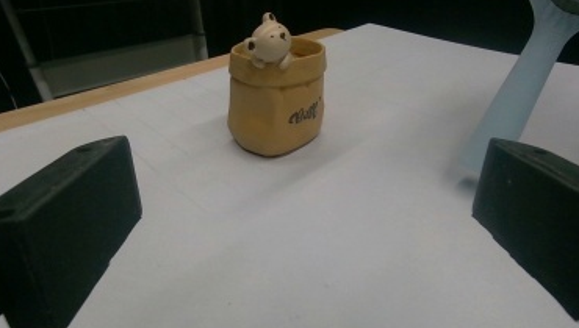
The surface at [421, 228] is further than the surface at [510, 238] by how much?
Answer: roughly 135 millimetres
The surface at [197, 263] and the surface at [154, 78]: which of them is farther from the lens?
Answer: the surface at [154, 78]
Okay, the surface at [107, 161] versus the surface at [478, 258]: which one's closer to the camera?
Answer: the surface at [107, 161]
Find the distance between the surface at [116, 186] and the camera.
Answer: roughly 75 millimetres
